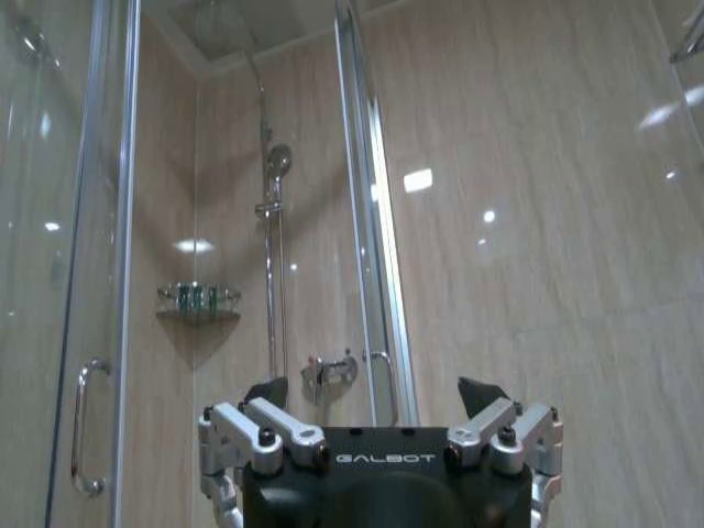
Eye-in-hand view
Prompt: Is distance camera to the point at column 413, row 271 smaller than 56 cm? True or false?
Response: False

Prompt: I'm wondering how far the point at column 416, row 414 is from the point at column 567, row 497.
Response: The distance is about 45.6 cm.

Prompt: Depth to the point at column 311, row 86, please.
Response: Estimated at 154.4 cm.

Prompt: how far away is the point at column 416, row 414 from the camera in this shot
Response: Around 116.4 cm.

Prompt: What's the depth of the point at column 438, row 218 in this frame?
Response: Looks like 130.5 cm.

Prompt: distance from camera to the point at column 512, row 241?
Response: The camera is 123.1 cm from the point at column 512, row 241.

